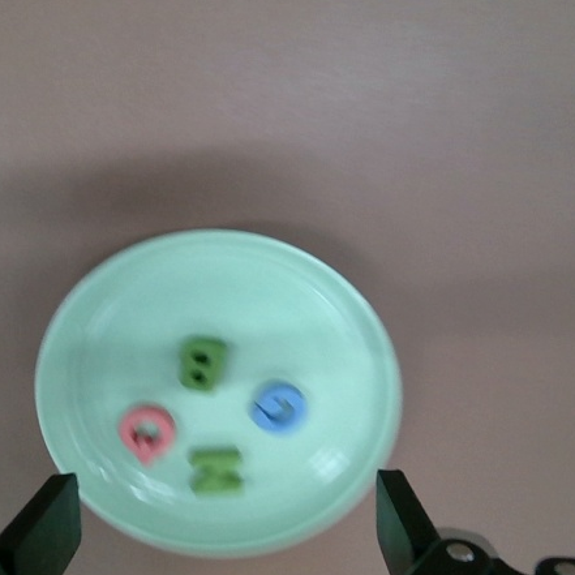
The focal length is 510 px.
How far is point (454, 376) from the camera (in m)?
0.302
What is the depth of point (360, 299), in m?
0.261
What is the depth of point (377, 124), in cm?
25.9
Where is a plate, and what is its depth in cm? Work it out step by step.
Location: (234, 282)
Edge pixels: (35, 370), (400, 416)
Size in the image = sqrt((400 - 35)**2 + (416 - 370)**2) = 368 px
True size ~ 19.8 cm
Depth = focal length * true size / size in the image = 510 * 19.8 / 368 = 27.4 cm
